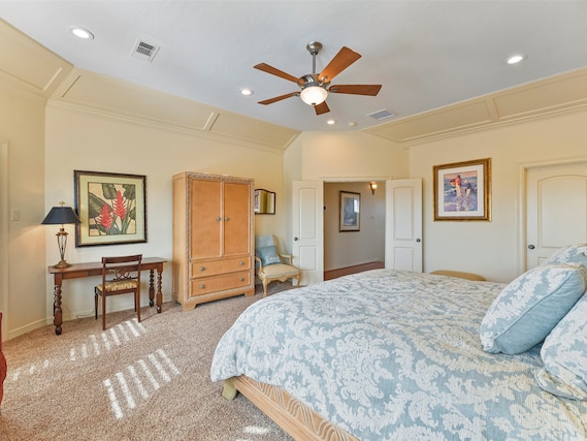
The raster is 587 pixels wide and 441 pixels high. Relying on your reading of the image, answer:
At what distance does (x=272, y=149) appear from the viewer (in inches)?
206

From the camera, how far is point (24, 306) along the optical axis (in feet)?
9.30

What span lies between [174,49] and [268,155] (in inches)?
111

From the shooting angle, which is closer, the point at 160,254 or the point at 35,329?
the point at 35,329

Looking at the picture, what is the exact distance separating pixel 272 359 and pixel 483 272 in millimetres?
4008

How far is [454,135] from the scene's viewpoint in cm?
446

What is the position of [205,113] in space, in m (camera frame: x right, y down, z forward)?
(-1.29, -1.56, 3.92)

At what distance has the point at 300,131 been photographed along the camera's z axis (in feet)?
16.3

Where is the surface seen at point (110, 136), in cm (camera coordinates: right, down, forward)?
(-240, -109, 349)

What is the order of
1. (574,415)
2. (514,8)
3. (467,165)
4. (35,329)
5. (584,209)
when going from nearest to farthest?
(574,415) < (514,8) < (35,329) < (584,209) < (467,165)

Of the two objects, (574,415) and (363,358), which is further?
(363,358)

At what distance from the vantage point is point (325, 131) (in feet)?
16.2

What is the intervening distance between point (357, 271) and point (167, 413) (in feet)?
17.4

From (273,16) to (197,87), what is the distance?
154cm

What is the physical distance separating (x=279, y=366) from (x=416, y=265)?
3857 millimetres

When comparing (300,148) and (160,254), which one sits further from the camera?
(300,148)

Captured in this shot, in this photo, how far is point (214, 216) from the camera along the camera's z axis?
3.88m

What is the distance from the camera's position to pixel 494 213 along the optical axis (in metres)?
4.12

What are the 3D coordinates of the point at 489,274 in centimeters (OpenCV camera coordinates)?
(292, 80, 415)

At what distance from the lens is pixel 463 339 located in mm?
1276

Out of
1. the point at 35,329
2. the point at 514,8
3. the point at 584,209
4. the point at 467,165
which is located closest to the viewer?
the point at 514,8

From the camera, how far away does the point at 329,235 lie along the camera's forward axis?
6.40 meters

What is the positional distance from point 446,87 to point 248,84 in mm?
2352
